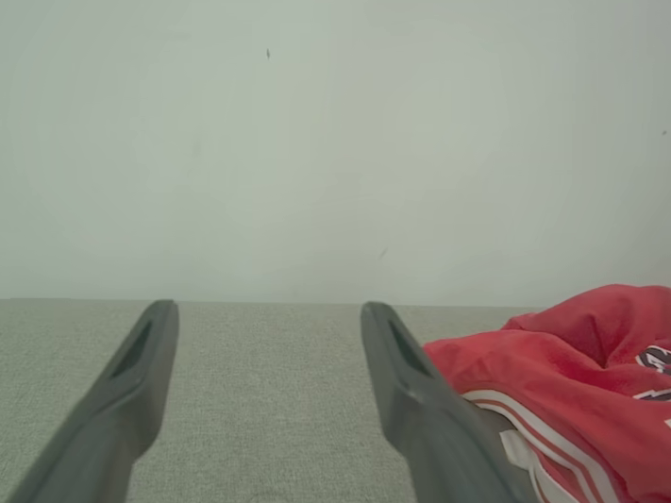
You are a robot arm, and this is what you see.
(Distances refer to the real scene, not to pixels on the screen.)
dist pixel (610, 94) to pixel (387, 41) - 0.321 m.
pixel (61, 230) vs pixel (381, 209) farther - Pixel (381, 209).
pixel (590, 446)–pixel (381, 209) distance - 0.439 m.
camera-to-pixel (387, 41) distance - 0.590 m.
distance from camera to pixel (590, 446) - 0.251 m.
